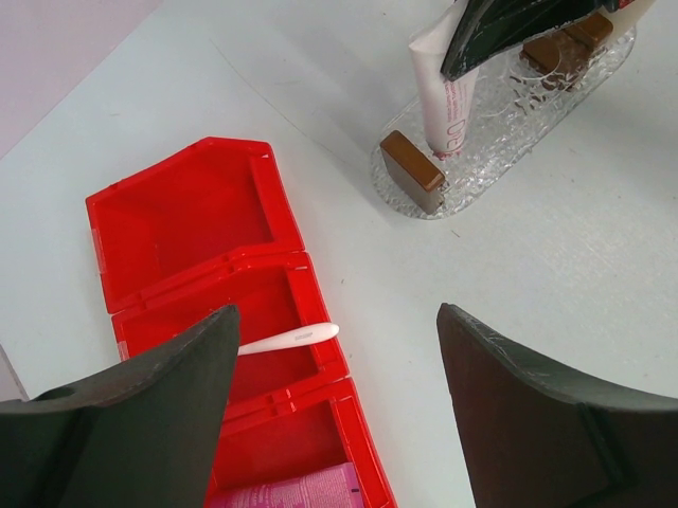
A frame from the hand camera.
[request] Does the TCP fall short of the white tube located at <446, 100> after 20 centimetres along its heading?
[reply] No
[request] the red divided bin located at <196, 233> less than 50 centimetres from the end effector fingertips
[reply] Yes
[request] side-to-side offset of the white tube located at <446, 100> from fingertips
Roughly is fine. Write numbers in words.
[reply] Right: seven centimetres
